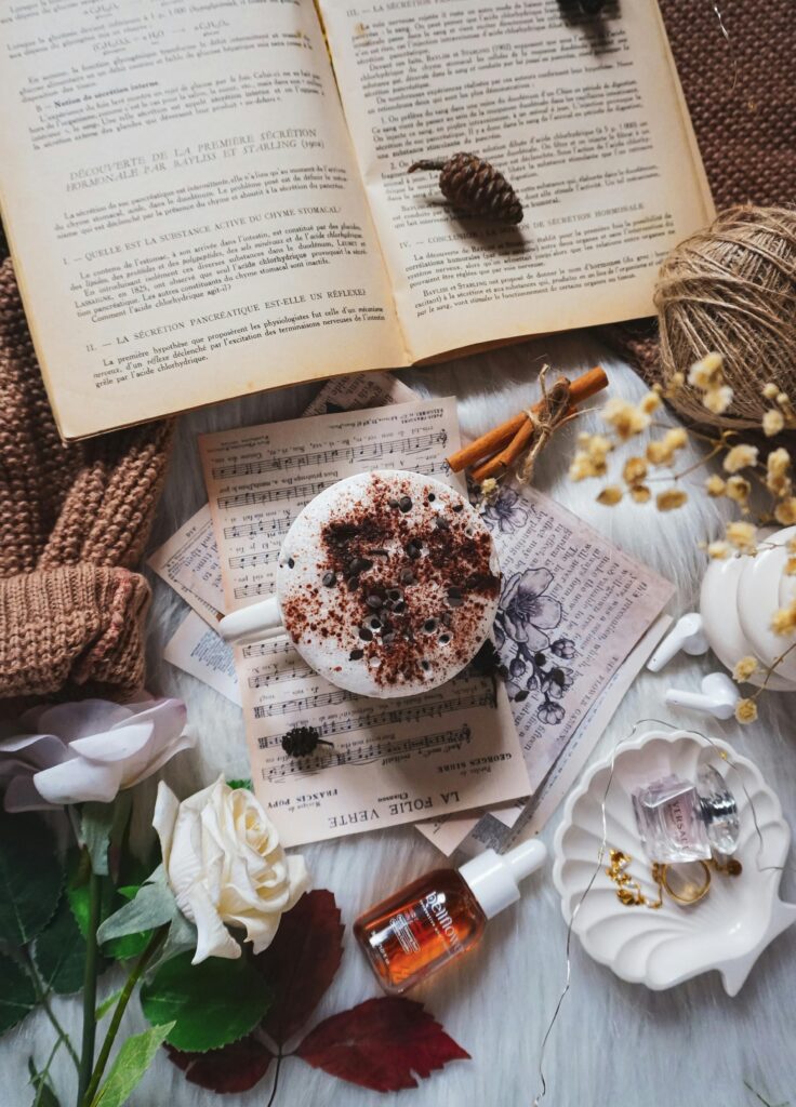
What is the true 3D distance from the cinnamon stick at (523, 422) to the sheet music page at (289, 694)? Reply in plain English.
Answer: The distance separating the cinnamon stick at (523, 422) and the sheet music page at (289, 694) is roughly 16.2 cm.
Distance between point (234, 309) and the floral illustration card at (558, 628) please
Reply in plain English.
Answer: Between point (234, 309) and the floral illustration card at (558, 628), the distance is 20.3 cm.
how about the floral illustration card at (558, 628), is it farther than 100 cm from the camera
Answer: No.
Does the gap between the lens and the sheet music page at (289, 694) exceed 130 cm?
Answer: No.
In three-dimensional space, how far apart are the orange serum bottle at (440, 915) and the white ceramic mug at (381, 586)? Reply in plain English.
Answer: Measured point to point, the orange serum bottle at (440, 915) and the white ceramic mug at (381, 586) are 14.7 cm apart.
